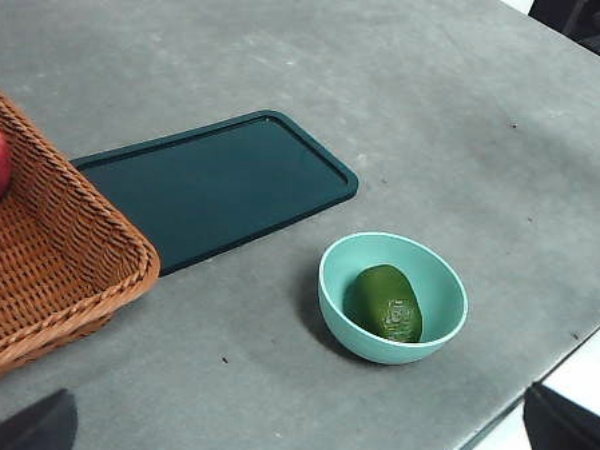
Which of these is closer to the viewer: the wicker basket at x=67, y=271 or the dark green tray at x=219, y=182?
the wicker basket
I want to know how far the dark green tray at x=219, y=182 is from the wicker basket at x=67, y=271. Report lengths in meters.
0.185 m
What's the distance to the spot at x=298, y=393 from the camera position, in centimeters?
44.7 cm
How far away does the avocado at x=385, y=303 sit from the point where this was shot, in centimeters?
47.2 cm
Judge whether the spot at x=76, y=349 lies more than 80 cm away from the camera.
no
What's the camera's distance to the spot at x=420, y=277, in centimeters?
51.3 cm
